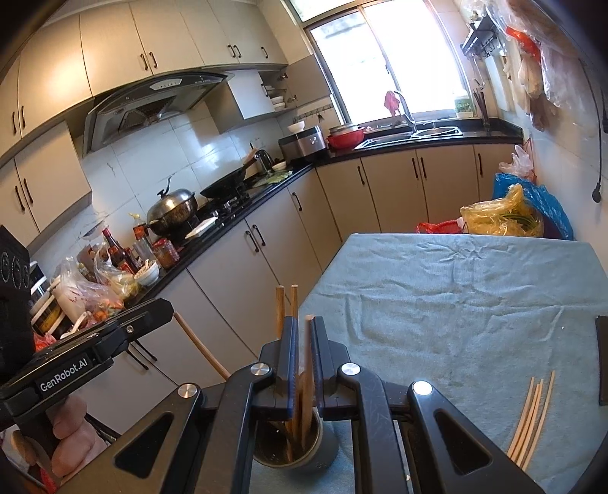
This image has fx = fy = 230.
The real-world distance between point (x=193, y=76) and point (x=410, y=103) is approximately 1594 mm.
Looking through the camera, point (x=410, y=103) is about 1408 mm away.
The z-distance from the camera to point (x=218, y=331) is 1013 mm.
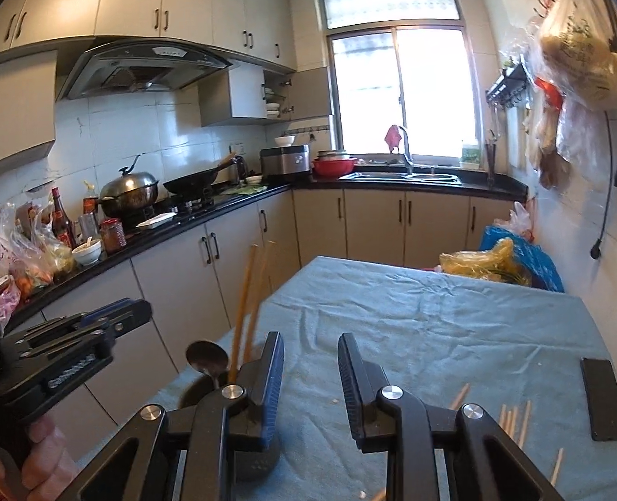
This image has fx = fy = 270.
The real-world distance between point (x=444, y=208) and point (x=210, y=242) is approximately 1209 mm.
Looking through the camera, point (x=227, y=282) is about 1298 mm away.
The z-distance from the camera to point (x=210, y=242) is 1172 mm.
